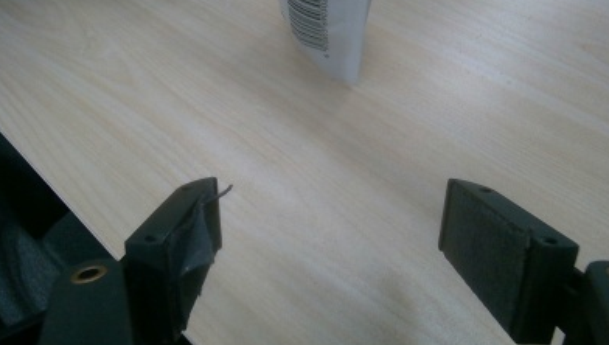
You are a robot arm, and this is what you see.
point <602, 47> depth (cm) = 19.8
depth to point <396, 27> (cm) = 20.7
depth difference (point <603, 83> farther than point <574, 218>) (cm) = 4.7
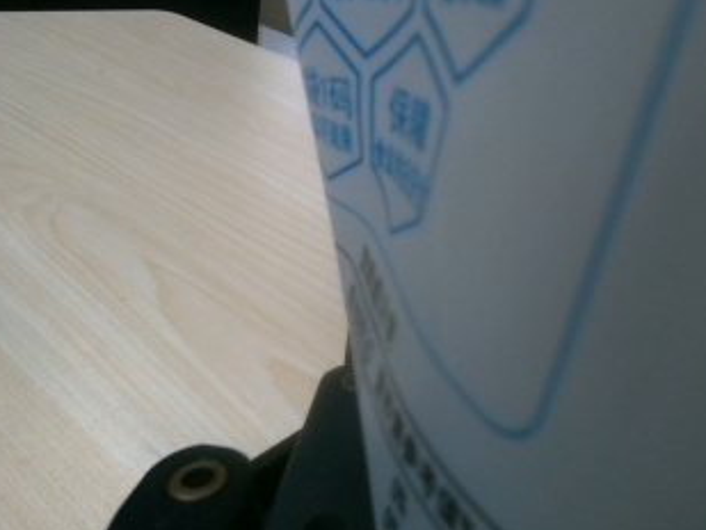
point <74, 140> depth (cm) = 33.4
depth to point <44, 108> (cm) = 36.3
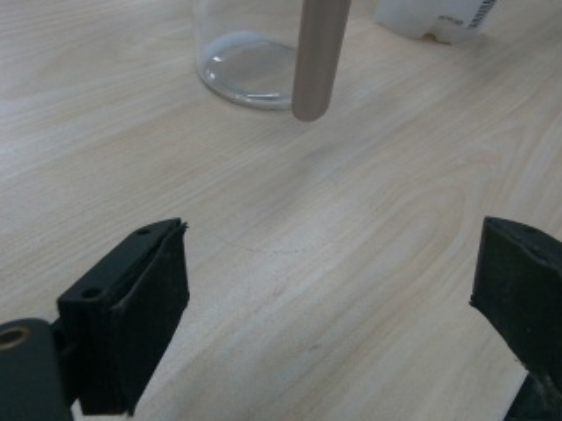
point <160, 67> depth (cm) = 22.0
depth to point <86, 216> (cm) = 15.5
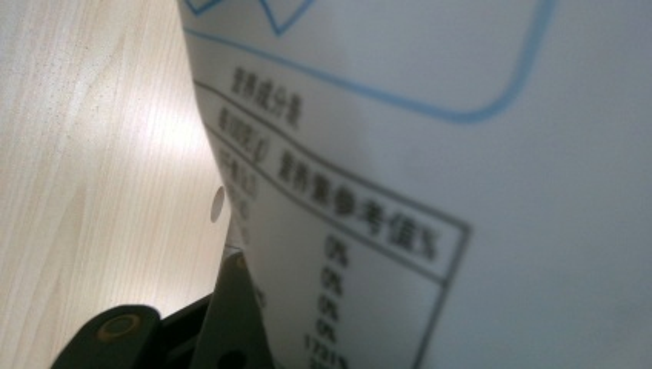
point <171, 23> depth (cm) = 22.6
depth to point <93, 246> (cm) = 18.6
